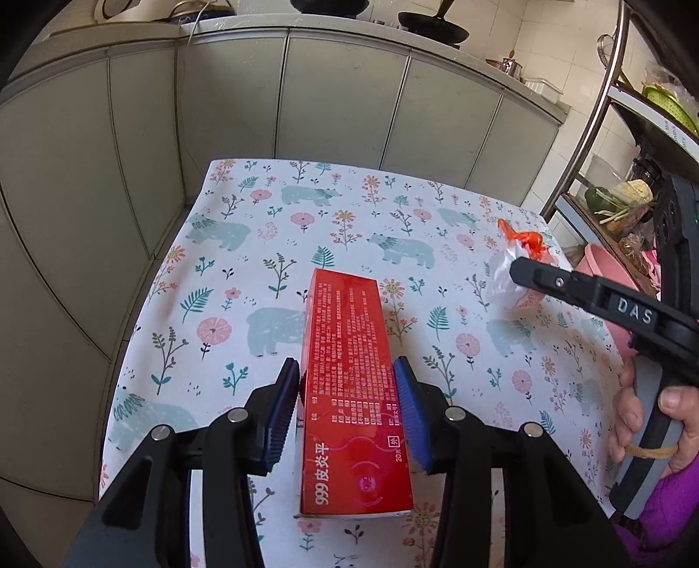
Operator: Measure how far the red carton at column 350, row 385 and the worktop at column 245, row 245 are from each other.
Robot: around 6.1 inches
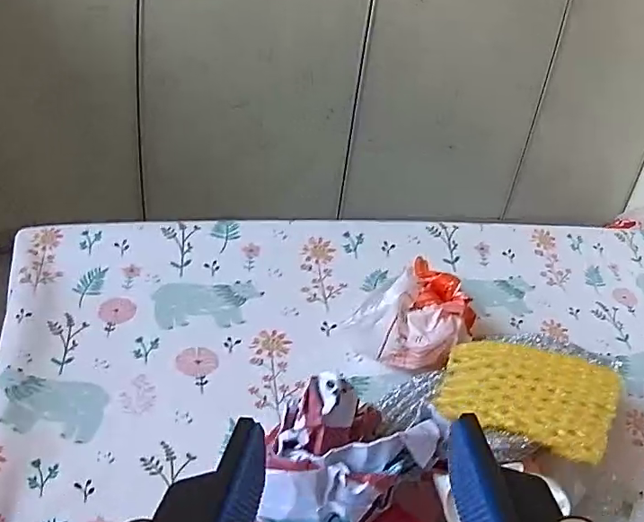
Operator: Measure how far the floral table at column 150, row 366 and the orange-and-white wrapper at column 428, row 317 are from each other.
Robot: around 5.8 inches
